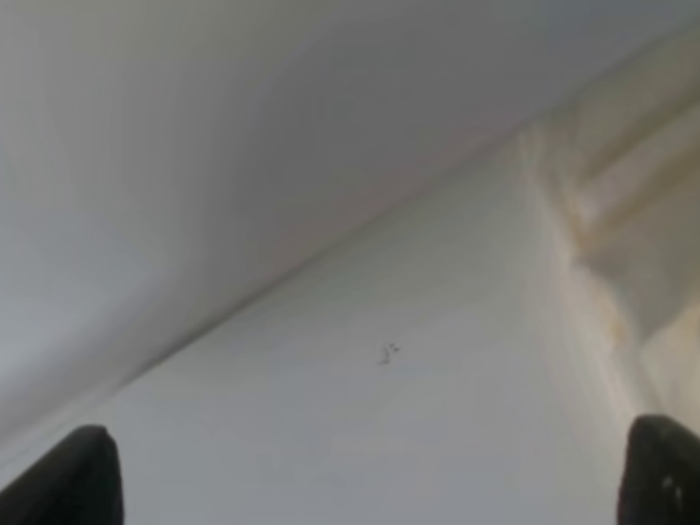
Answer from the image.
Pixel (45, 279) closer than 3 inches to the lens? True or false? False.
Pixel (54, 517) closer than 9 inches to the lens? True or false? True.
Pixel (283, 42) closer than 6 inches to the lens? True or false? True.
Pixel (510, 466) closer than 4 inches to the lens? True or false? False.
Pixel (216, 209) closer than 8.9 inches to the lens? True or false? True.
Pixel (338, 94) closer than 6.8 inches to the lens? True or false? True.
